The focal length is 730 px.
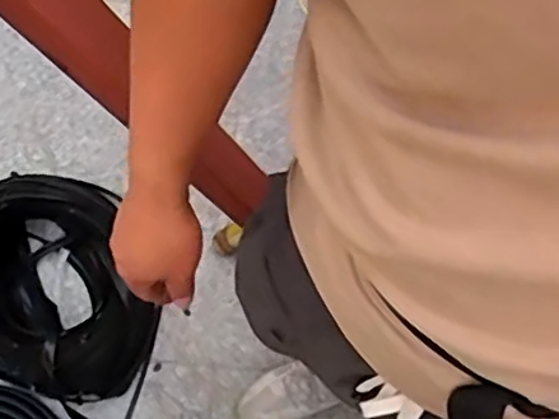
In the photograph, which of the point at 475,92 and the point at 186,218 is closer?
the point at 475,92

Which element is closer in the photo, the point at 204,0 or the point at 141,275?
the point at 204,0

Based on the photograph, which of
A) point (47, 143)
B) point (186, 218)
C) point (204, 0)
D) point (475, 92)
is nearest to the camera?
point (475, 92)

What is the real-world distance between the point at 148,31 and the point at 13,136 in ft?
4.11

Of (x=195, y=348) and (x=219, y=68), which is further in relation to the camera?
(x=195, y=348)

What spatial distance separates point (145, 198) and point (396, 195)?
10.74 inches

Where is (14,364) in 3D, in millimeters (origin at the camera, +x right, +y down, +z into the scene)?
(-492, 289, 1309)

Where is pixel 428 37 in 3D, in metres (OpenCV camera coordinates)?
(0.053, -0.062, 0.273)

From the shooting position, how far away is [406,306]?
38.6cm

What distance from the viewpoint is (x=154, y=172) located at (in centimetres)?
54.5

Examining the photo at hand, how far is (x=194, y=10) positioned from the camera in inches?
18.83

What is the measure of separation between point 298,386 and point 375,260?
3.355 ft

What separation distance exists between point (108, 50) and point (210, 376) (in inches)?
34.39

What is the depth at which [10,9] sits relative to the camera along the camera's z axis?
0.62 metres

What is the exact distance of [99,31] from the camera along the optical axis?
2.245 feet

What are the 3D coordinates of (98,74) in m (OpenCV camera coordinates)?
(-0.179, -0.133, 0.709)

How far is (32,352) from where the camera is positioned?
51.55 inches

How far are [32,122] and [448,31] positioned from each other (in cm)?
150.8

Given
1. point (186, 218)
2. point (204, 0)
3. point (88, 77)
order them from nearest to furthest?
point (204, 0) < point (186, 218) < point (88, 77)

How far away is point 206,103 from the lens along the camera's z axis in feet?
1.74

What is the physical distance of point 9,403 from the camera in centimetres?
136.7

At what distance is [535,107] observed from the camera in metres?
0.27
